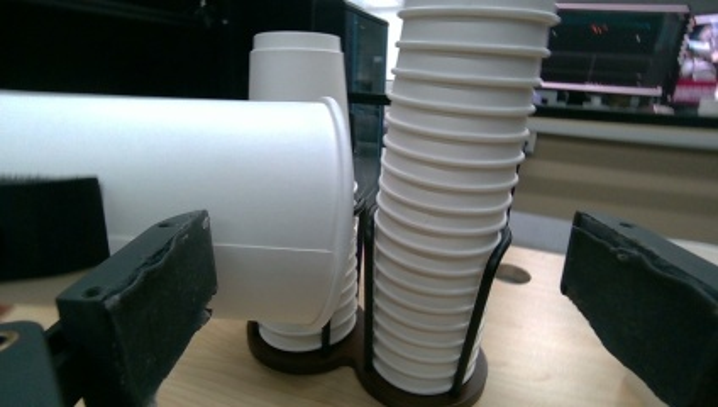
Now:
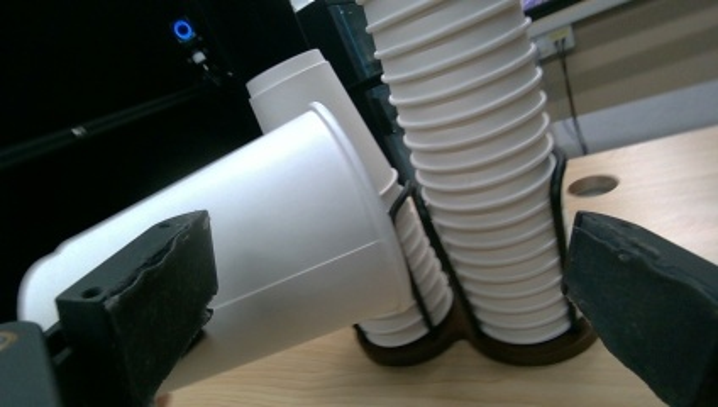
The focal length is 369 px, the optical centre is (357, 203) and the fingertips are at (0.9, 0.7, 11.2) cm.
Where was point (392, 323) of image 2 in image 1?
[290, 326]
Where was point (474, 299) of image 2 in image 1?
[379, 332]
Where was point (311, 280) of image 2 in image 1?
[246, 258]
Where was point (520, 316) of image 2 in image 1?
[413, 363]
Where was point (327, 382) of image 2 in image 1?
[200, 362]
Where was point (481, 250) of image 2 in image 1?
[405, 289]
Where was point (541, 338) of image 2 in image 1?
[422, 390]
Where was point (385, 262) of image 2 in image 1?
[327, 273]
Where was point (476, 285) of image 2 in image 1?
[386, 320]
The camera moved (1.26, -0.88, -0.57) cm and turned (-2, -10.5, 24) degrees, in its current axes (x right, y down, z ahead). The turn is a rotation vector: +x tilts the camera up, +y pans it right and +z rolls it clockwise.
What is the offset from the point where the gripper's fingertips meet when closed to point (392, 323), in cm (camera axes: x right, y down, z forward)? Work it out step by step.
In image 1: (290, 326)
Lens distortion: small
Corrected for the turn = (290, 326) rotated by (2, 10.5, -24) degrees = (409, 314)
Parallax in x = 409 - 392 = 17 px
Pixels from centre = 409 - 357 = 52 px
Depth = (focal length · move right - pixels from centre · move ahead) / parallax = (369 · 1.26 - 52 · (-0.57)) / 17 = (464.94 - (-29.64)) / 17 = 494.58 / 17 = 29.1 cm
Right of the camera = (x - centre x) · depth / focal length = (392 - 357) · 29.1 / 369 = 2.8 cm
Down from the camera = (y - centre y) · depth / focal length = (323 - 203) · 29.1 / 369 = 9.5 cm
From the fingertips = (right, down, depth) - fingertips = (2.8, 9.5, 29.1) - (0.9, 0.7, 11.2) = (1.9, 8.8, 17.9) cm
If I closed now, would that point be between the fingertips? no
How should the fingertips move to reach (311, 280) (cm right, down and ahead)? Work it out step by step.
In image 1: (246, 258)
Lens distortion: small
Corrected for the turn = (246, 258) rotated by (2, 10.5, -24) degrees = (343, 269)
Parallax in x = 343 - 311 = 32 px
Pixels from centre = 343 - 357 = -14 px
Depth = (focal length · move right - pixels from centre · move ahead) / parallax = (369 · 1.26 - (-14) · (-0.57)) / 32 = (464.94 - 7.98) / 32 = 456.96 / 32 = 14.3 cm
Right of the camera = (x - centre x) · depth / focal length = (311 - 357) · 14.3 / 369 = -1.8 cm
Down from the camera = (y - centre y) · depth / focal length = (280 - 203) · 14.3 / 369 = 3.0 cm
From the fingertips = (right, down, depth) - fingertips = (-1.8, 3.0, 14.3) - (0.9, 0.7, 11.2) = (-2.7, 2.3, 3.1) cm
If I closed now, would that point be between the fingertips? no
